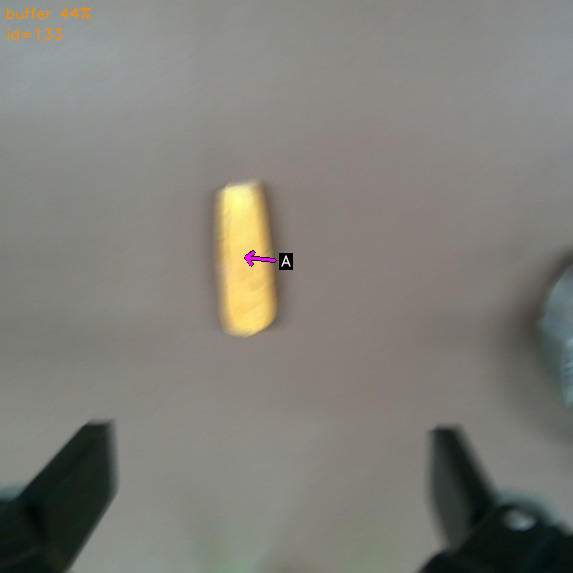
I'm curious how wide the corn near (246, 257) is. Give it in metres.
0.052 m
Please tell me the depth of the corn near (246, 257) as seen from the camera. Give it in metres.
0.538 m
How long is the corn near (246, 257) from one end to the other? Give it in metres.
0.153 m
